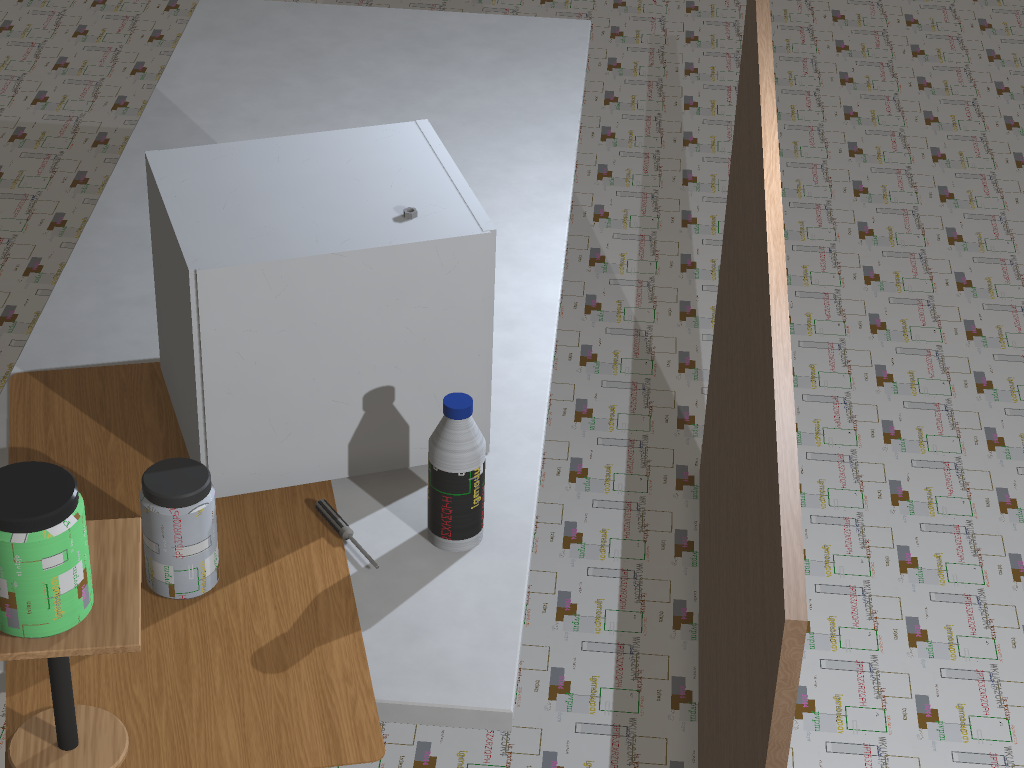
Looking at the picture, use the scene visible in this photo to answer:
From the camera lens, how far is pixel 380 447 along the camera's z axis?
223.9 centimetres

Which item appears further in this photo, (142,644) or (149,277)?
(149,277)

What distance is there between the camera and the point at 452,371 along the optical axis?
2214mm

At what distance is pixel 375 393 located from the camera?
2199 mm

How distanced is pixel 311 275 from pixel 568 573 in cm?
148.7

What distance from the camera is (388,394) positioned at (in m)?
2.21

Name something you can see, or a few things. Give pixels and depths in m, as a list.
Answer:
- bottle (456,477): 2.096 m

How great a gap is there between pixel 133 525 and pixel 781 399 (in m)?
0.69

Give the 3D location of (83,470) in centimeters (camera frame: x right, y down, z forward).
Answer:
(-45.9, 9.3, 224.2)

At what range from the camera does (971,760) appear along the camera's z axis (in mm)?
3149

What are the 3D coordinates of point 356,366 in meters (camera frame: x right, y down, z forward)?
(-0.161, -0.018, 2.173)

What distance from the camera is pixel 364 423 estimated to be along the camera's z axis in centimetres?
221.6

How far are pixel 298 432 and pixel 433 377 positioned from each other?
15.3 centimetres

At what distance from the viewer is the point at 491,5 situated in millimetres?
5426

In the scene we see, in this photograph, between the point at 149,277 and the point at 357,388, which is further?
the point at 149,277

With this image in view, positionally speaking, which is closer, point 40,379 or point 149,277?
point 40,379

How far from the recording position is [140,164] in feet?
9.27

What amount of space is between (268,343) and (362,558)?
239 mm
